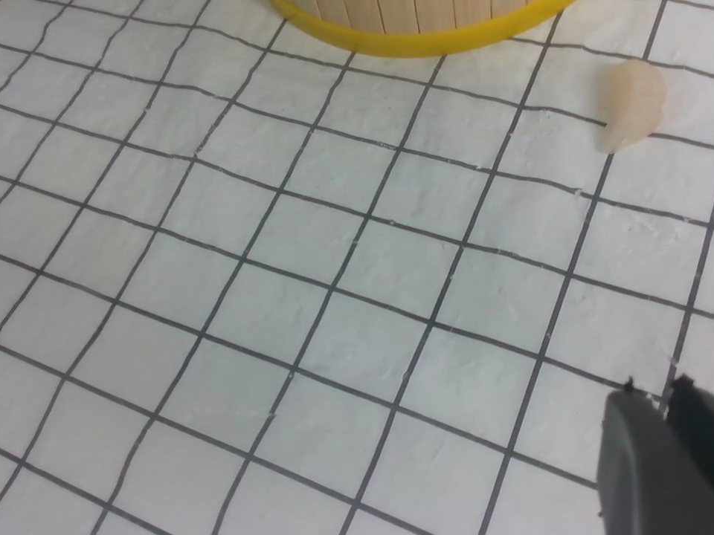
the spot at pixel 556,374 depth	27.2 centimetres.
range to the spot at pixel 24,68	43.2 centimetres.
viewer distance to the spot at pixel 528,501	25.3 centimetres.
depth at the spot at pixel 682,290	27.7 centimetres.
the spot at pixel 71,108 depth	40.6 centimetres.
